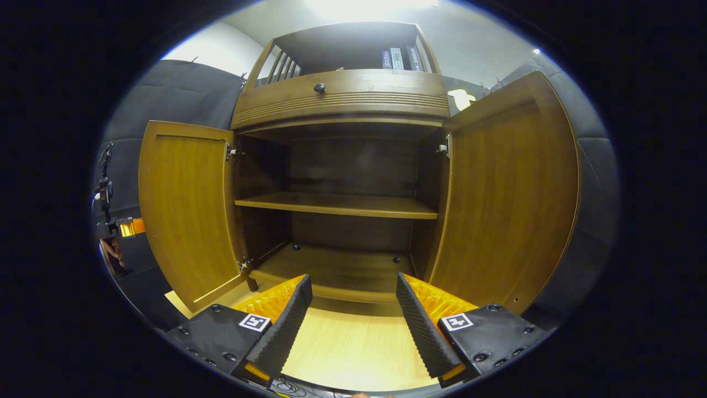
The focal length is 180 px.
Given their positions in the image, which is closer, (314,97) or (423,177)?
(314,97)

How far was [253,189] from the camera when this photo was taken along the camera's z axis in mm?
492

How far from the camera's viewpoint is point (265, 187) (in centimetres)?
55.2

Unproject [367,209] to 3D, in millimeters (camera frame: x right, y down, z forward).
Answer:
(26, 14, 373)

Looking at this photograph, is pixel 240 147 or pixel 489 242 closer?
pixel 489 242

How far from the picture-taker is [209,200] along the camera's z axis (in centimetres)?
32.5

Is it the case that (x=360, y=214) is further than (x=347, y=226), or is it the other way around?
(x=347, y=226)

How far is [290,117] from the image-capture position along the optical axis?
1.101 ft

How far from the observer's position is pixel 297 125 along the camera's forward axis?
0.34 metres

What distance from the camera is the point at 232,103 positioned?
0.67 meters

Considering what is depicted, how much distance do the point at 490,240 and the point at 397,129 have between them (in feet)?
1.17

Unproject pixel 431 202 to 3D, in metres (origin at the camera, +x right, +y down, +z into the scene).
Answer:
(0.196, -0.004, 0.424)

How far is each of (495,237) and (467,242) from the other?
7.4cm

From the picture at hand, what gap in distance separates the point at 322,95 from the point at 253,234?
50.4 cm

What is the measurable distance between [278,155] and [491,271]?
704mm

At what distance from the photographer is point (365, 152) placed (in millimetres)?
642

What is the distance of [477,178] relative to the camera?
0.674 ft

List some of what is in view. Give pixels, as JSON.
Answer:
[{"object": "pale wooden table", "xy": [353, 348]}]
